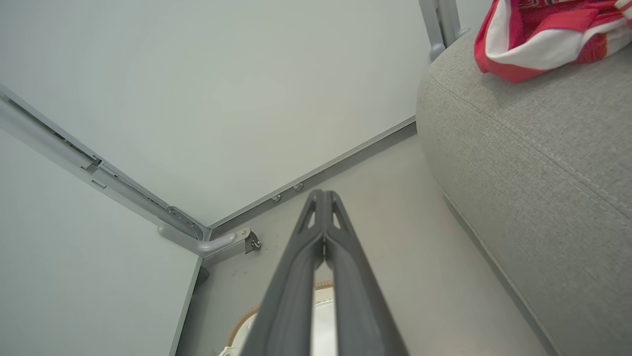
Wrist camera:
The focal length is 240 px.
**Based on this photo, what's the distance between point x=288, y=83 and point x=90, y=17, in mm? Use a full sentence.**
The distance separating point x=288, y=83 and point x=90, y=17 is roughly 452 mm.

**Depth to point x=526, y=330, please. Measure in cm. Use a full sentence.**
The distance from the camera to point x=526, y=330 is 35.7 cm.

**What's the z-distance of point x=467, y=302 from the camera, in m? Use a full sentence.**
The distance between the lens and point x=467, y=302 is 0.422 m.

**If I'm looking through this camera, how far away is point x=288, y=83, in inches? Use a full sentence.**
Point x=288, y=83 lies at roughly 24.7 in from the camera.

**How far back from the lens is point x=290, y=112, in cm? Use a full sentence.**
Point x=290, y=112 appears at a camera distance of 67.8 cm.

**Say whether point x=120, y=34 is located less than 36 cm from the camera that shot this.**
no

